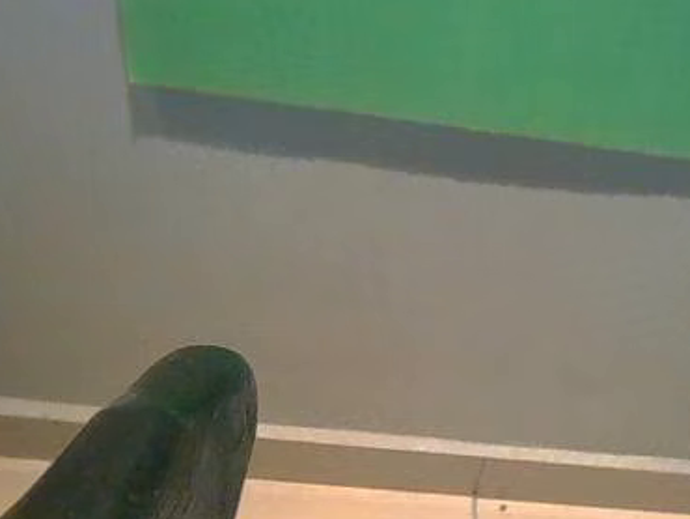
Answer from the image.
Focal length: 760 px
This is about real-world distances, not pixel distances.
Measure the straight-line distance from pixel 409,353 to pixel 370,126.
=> 29.6cm.
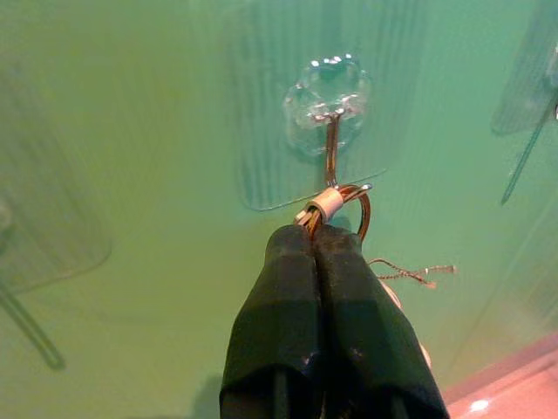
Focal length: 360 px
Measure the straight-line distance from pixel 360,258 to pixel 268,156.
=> 6.2cm.
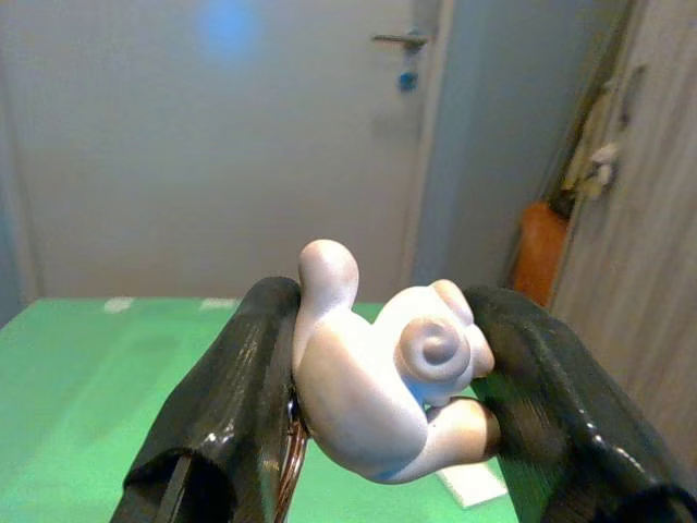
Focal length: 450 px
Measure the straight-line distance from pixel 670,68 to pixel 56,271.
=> 128.5cm.
